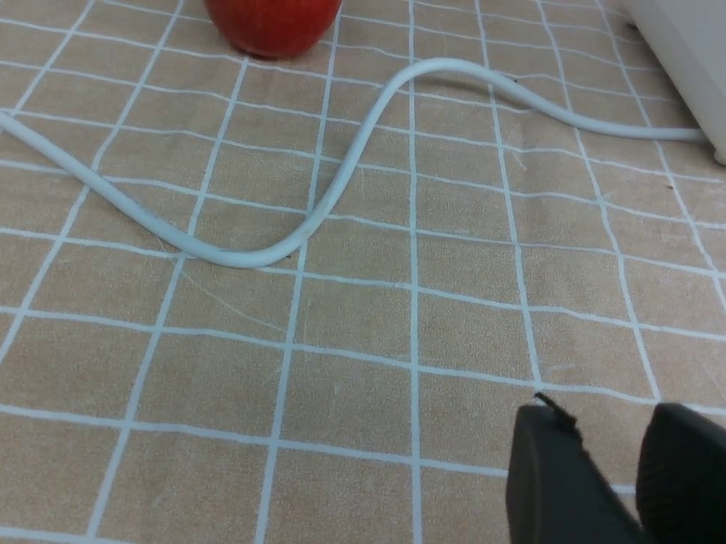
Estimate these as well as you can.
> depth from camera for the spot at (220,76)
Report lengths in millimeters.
339 millimeters.
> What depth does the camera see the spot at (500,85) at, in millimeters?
391 millimeters.
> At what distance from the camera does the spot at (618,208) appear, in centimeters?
34.6 centimeters.
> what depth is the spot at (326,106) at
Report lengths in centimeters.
34.3 centimeters.
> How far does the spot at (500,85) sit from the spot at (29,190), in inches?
10.1 inches.
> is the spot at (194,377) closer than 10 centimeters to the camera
No.
